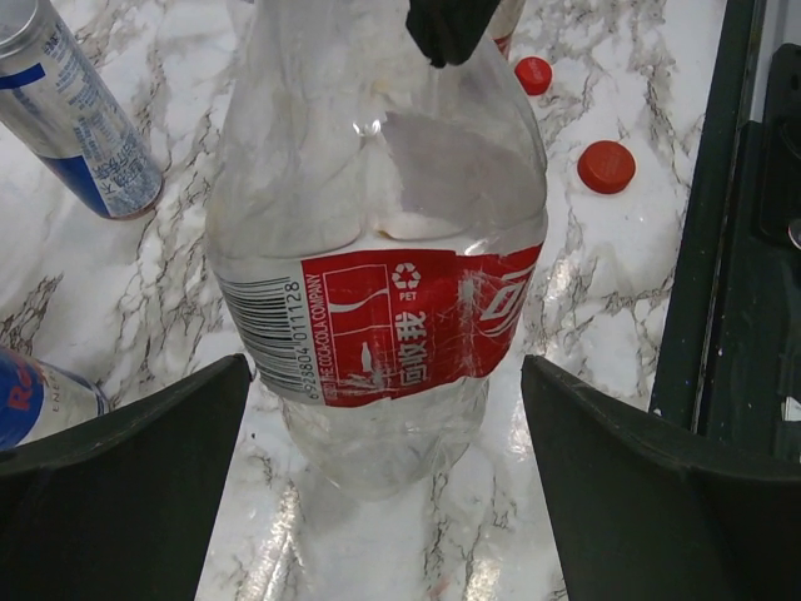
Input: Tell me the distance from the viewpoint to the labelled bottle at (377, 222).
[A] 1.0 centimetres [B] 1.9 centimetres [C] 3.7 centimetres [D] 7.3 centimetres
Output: [D] 7.3 centimetres
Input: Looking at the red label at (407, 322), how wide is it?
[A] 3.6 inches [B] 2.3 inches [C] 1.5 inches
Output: [C] 1.5 inches
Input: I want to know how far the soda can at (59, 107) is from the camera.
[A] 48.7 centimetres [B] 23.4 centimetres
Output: [B] 23.4 centimetres
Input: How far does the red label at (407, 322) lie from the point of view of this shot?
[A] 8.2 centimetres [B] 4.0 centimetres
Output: [A] 8.2 centimetres
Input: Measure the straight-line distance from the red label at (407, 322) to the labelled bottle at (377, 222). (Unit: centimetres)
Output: 1.8 centimetres
